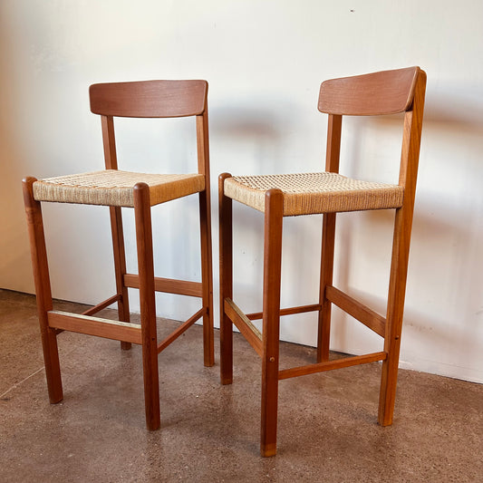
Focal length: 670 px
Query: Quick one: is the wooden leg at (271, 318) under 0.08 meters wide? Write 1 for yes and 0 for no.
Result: 1
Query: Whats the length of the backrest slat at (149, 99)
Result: That's around 0.37 meters.
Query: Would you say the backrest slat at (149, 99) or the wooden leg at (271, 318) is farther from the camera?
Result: It's the backrest slat.
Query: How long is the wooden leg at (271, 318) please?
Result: Looks like 0.71 meters.
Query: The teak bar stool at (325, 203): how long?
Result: Roughly 1.11 meters at its longest.
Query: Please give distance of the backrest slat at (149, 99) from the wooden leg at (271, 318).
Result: My estimate is 0.86 meters.
